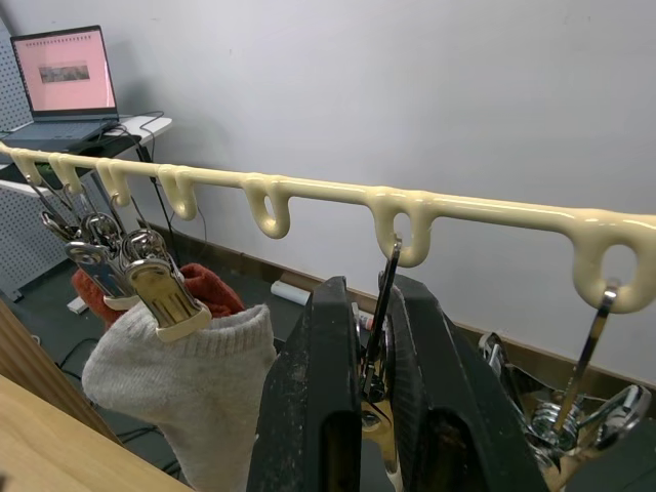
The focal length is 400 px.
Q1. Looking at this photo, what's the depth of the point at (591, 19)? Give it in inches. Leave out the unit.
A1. 23.3

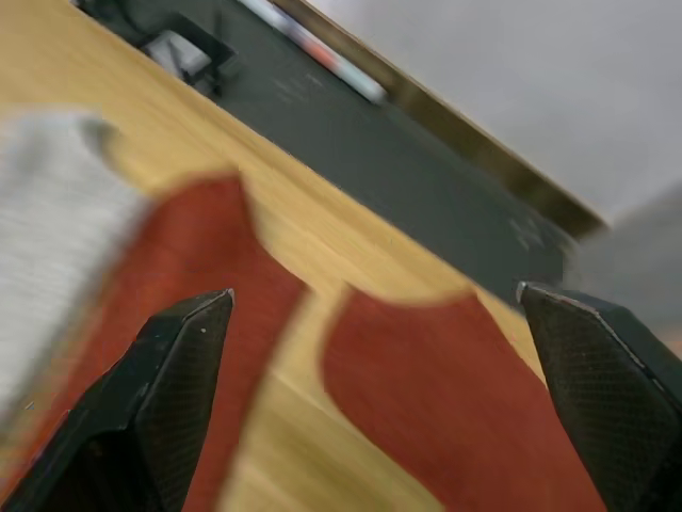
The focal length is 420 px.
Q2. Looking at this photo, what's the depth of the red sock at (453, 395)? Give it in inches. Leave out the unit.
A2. 7.2

